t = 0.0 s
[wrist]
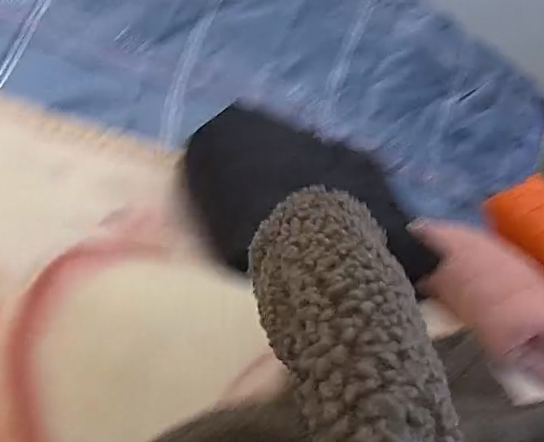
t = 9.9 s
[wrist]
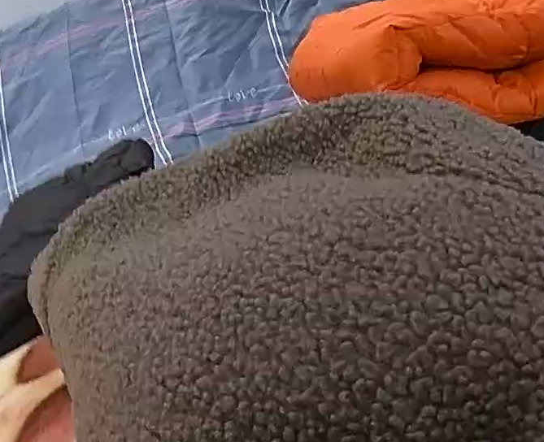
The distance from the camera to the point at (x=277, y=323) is 5 inches.
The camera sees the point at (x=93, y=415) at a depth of 5 inches.
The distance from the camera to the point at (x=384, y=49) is 14 inches.
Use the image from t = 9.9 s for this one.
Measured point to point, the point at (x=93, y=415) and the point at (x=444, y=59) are 14 inches apart.
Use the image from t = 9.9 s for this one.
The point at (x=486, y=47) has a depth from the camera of 15 inches.
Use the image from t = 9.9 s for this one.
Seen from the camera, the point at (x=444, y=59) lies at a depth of 15 inches.
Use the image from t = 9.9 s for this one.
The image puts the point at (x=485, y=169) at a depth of 6 inches.
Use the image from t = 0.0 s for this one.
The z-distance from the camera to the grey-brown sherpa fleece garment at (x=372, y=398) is 3 inches.
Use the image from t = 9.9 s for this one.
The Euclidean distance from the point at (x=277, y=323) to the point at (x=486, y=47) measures 14 inches.
